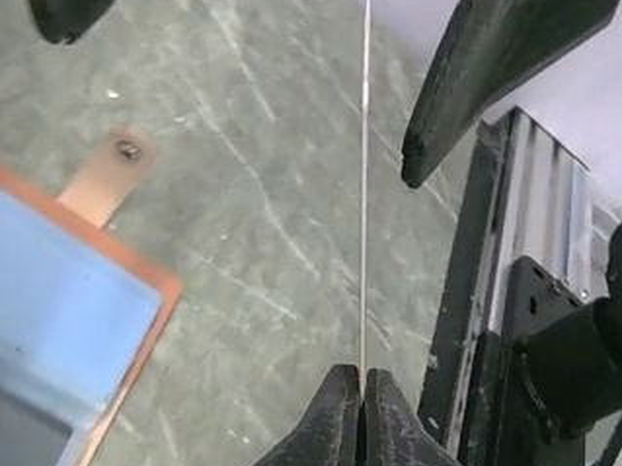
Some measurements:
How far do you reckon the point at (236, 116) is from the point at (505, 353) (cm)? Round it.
approx. 21 centimeters
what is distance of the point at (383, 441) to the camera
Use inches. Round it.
approx. 4 inches
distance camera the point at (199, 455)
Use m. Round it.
approx. 0.30 meters
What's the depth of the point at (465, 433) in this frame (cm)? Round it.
approx. 40 centimeters
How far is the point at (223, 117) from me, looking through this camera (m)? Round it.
approx. 0.42 meters
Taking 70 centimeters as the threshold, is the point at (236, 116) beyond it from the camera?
no
